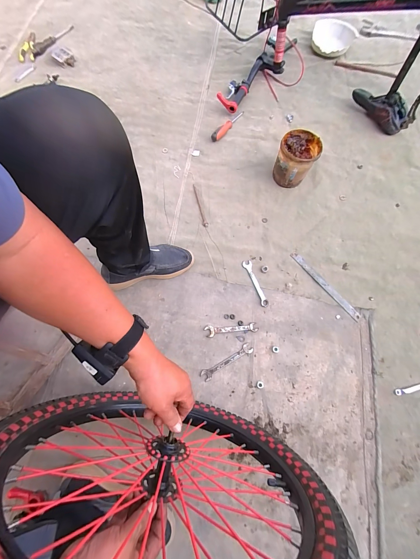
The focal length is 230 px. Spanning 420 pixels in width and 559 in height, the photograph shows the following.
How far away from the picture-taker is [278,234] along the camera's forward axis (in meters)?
0.757

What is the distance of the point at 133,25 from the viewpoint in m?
1.106

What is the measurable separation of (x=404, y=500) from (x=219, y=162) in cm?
108.3

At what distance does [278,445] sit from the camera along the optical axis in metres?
0.452

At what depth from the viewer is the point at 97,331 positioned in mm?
289

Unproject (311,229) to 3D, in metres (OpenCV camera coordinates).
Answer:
(0.331, -0.164, 0.752)

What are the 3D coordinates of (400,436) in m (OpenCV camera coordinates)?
(0.478, 0.395, 0.580)

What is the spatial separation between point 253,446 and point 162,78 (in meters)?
1.321

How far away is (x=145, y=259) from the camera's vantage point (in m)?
0.579

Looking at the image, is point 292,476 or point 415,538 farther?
point 415,538

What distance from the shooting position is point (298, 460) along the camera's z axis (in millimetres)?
405

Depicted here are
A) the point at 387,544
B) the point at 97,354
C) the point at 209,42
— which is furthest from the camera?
the point at 209,42

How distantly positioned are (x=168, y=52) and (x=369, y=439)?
1607 mm

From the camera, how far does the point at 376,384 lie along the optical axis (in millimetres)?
618

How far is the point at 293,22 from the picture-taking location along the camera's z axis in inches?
38.32

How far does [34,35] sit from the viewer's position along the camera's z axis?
1049 millimetres

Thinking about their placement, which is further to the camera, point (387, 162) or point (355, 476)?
point (387, 162)

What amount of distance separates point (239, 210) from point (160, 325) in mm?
462

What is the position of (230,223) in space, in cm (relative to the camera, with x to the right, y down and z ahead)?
(6.8, -18.8, 78.0)

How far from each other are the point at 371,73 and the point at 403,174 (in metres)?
0.457

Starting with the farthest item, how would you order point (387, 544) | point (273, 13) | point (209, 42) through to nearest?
point (209, 42), point (273, 13), point (387, 544)

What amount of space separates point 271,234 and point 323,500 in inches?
25.03

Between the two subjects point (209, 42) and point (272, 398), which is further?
point (209, 42)
